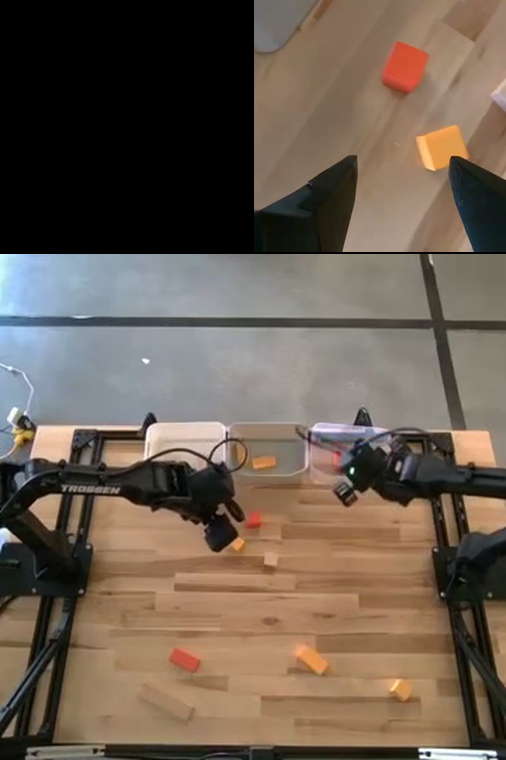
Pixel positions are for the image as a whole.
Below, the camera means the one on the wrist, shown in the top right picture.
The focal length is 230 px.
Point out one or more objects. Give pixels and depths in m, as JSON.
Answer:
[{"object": "orange cube", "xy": [442, 147], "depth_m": 0.179}]

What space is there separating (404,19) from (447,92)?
0.083m

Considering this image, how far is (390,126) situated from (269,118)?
109mm

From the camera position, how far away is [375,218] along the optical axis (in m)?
0.201

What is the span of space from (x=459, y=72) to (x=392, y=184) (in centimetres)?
12.4

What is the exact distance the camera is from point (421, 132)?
0.210 metres

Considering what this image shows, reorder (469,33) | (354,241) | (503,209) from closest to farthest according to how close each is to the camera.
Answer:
(503,209), (354,241), (469,33)

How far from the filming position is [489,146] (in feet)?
0.695

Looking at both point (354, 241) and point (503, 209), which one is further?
point (354, 241)

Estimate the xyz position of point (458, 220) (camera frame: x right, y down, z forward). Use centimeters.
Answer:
(7.2, 8.7, 20.4)

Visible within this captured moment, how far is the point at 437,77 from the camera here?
21.6 cm

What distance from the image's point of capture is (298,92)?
20.8 cm

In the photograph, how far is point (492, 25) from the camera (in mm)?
223

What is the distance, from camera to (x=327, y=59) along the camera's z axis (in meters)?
0.212

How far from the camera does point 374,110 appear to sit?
210 mm

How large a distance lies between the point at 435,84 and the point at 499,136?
0.079 m

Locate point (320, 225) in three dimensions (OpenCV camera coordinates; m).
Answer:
(-0.016, 0.027, 0.061)

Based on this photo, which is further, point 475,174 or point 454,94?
point 454,94
